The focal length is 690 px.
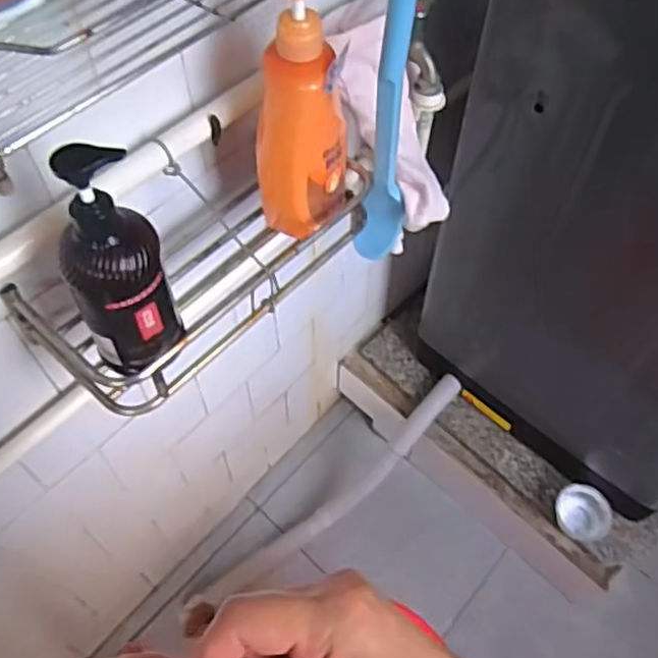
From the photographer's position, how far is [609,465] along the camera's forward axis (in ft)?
3.764

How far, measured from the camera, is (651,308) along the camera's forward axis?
833mm

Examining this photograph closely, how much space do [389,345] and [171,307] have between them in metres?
0.810

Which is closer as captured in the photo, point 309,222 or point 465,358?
point 309,222

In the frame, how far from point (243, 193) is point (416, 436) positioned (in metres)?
0.732

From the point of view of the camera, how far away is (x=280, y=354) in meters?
1.098

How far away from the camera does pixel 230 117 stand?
60.0 centimetres

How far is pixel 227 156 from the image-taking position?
2.246ft

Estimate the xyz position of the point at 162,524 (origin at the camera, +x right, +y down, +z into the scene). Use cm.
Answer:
(-26.6, 30.9, 113.9)

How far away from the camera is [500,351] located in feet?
3.701

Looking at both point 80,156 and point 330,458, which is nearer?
point 80,156

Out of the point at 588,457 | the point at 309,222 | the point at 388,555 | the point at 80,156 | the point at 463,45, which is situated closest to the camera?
the point at 80,156

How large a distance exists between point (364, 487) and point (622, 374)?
1.848ft

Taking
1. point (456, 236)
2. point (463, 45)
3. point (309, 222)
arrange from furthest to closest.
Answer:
point (456, 236) > point (463, 45) > point (309, 222)

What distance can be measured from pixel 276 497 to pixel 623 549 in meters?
0.636

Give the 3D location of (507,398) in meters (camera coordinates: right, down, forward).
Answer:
(0.314, 0.121, 1.223)

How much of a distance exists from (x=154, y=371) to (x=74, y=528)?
46.0 centimetres

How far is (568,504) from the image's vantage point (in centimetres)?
120.2

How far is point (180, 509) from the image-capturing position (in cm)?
116.9

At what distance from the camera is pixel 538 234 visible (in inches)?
35.48

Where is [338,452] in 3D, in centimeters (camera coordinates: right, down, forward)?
(2.0, 24.9, 143.0)

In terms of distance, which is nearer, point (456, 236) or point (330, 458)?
point (456, 236)

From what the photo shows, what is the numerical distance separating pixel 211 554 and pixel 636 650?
29.99 inches
